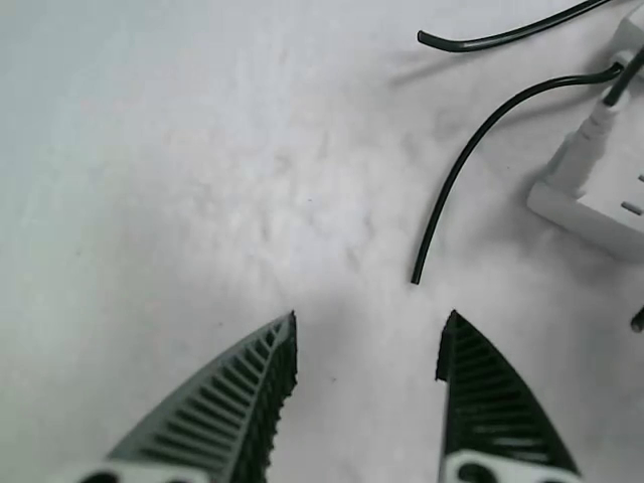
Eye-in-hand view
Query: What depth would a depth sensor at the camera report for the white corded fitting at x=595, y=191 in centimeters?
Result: About 14.8 cm.
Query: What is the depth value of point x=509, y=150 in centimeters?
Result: About 16.9 cm.
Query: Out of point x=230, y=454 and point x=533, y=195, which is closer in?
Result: Going with point x=230, y=454.
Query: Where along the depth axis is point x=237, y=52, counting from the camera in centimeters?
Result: Around 20.3 cm.
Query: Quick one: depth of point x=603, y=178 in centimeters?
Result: 15.1 cm.
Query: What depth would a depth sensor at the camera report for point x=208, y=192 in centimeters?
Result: Around 18.7 cm.
